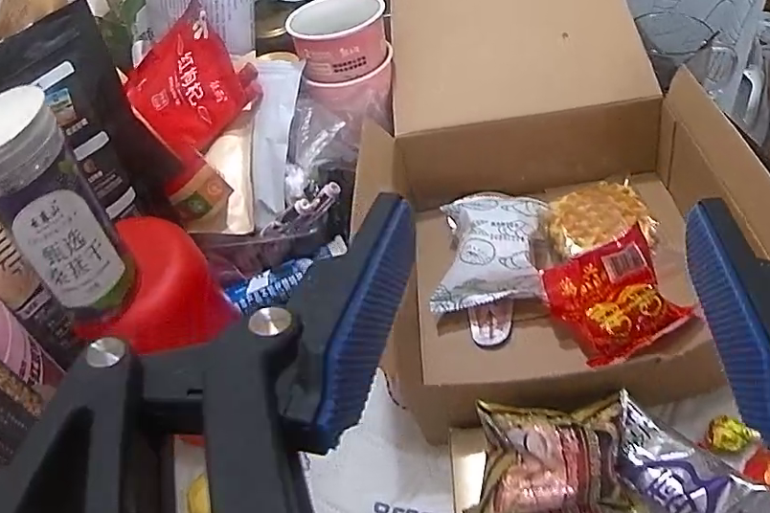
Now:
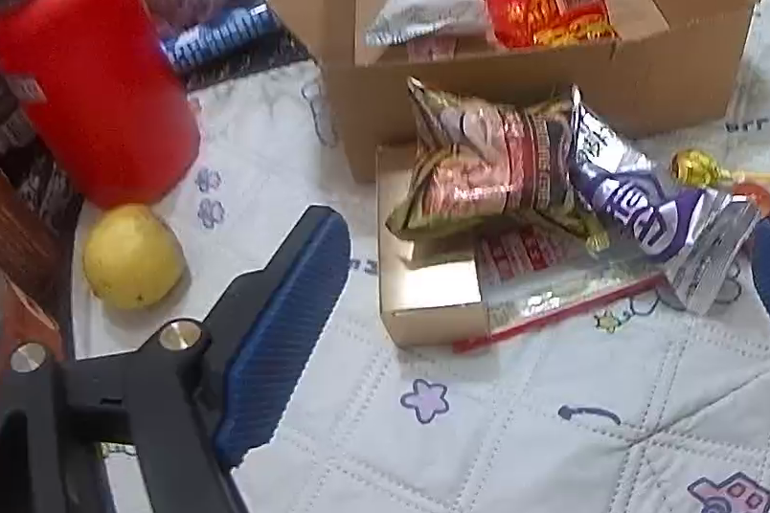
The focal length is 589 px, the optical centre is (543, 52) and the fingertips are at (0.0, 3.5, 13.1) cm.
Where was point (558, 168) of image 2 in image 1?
[608, 471]
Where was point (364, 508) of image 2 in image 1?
out of view
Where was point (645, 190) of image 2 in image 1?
[680, 479]
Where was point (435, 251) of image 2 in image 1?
out of view
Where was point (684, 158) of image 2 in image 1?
[718, 427]
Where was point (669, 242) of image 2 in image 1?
out of view
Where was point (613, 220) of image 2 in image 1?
[653, 501]
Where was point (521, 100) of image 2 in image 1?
[576, 403]
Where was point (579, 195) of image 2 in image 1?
[626, 481]
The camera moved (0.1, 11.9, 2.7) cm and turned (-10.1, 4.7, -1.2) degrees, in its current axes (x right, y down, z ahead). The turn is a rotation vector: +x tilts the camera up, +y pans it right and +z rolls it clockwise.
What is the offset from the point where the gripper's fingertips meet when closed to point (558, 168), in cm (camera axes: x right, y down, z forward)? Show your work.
Same point in image 1: (608, 471)
Lens distortion: too large to triangulate
Depth ≈ 25.2 cm
Right of the camera = (x - centre x) · depth / focal length = (558 - 543) · 25.2 / 589 = 0.6 cm
Down from the camera = (y - centre y) · depth / focal length = (168 - 52) · 25.2 / 589 = 5.0 cm
From the fingertips = (right, down, depth) - fingertips = (0.6, 5.0, 25.2) - (0.0, 3.5, 13.1) = (0.6, 1.5, 12.1) cm
Would the fingertips close on that exact spot? no
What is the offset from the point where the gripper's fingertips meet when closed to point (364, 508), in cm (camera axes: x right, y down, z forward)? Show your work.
Same point in image 1: out of view, so can't triangulate
Depth ≈ 18.4 cm
Right of the camera ≈ -7.6 cm
Down from the camera ≈ 19.2 cm
From the fingertips = (right, down, depth) - fingertips = (-7.6, 19.2, 18.4) - (0.0, 3.5, 13.1) = (-7.6, 15.7, 5.3) cm
Would the fingertips close on that exact spot? no
